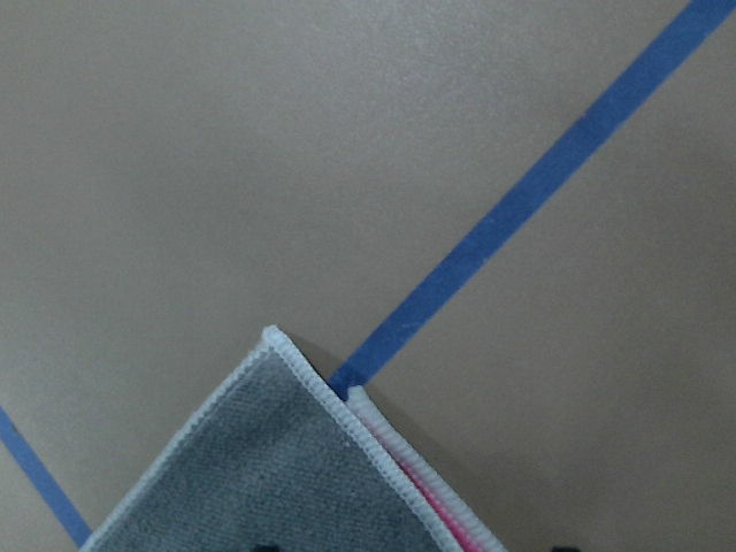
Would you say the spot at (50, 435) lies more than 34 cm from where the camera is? no
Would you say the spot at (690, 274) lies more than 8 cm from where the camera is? yes
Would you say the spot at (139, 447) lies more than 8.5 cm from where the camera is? yes
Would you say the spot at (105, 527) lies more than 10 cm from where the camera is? yes
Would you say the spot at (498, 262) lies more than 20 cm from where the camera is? no
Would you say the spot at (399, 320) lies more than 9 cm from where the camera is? yes
